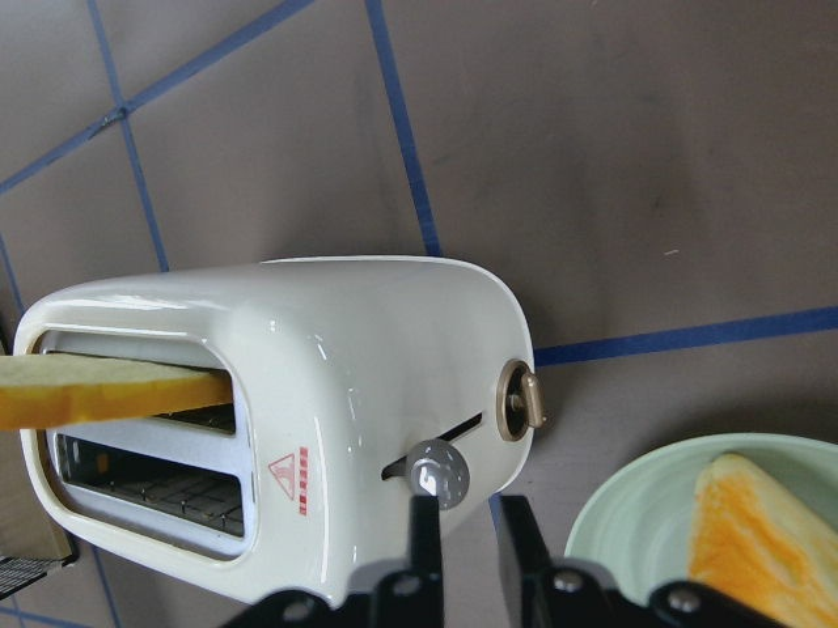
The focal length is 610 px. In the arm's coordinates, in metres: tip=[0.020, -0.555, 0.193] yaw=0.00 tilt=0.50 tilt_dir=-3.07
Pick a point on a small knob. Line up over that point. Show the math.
Small knob: pixel (437, 467)
Where the gripper would land: (612, 379)
Gap right in the picture ≈ -0.027 m
Gap up in the picture ≈ 0.000 m
Picture right, in the arm's axes = (cos(yaw), sin(yaw)) = (cos(0.00), sin(0.00)) = (1.000, 0.000)
Picture up, in the arm's axes = (-sin(yaw), cos(yaw)) = (0.000, 1.000)
Move = gap right × picture right + gap up × picture up = -0.027 × (1.000, 0.000) + 0.000 × (0.000, 1.000) = (-0.027, 0.000) m
Goal = tip + move = (0.020, -0.555) + (-0.027, 0.000) = (-0.007, -0.555) m
Distance to move = √((-0.027)² + 0.000²) = 0.027 m
Already lined up (within 0.02 m)? 0.027 ≥ 0.02, so no
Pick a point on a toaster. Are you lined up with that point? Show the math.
Toaster: pixel (368, 365)
Where the gripper would land: (612, 379)
Gap right in the picture ≈ -0.051 m
Gap up in the picture ≈ 0.033 m
Picture right, in the arm's axes = (cos(yaw), sin(yaw)) = (cos(0.00), sin(0.00)) = (1.000, 0.000)
Picture up, in the arm's axes = (-sin(yaw), cos(yaw)) = (0.000, 1.000)
Move = gap right × picture right + gap up × picture up = -0.051 × (1.000, 0.000) + 0.033 × (0.000, 1.000) = (-0.051, 0.033) m
Goal = tip + move = (0.020, -0.555) + (-0.051, 0.033) = (-0.031, -0.522) m
Distance to move = √((-0.051)² + 0.033²) = 0.061 m
Lined up (within 0.02 m)? 0.061 ≥ 0.02, so no
